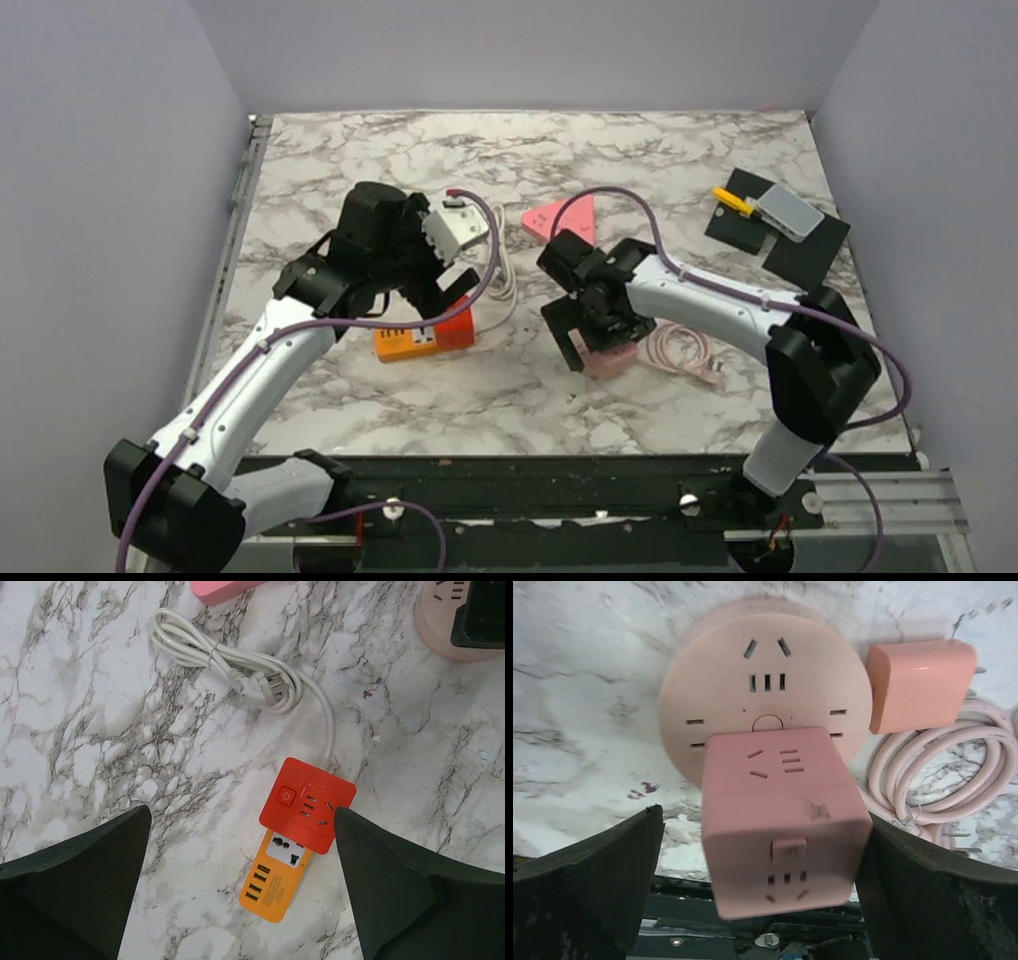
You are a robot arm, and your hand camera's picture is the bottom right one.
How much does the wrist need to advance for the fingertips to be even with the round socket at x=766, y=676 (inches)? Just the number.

1.3

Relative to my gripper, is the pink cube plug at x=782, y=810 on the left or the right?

right

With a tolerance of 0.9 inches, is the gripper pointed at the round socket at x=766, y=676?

no

